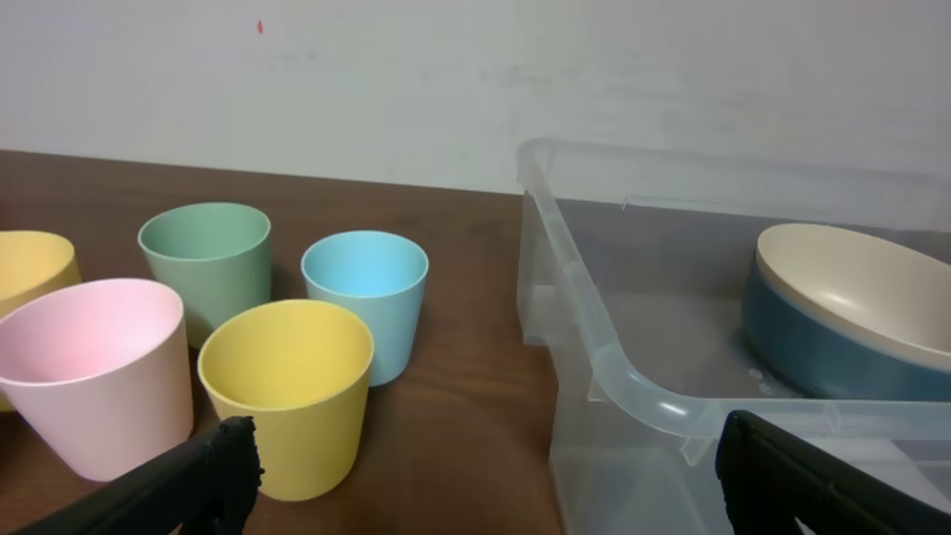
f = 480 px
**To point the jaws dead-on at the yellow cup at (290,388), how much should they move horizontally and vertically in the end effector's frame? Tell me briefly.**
Shift 10.7 centimetres to the left and 11.1 centimetres down.

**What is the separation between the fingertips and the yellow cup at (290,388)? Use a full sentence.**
The distance separating the yellow cup at (290,388) from the fingertips is 21.3 centimetres.

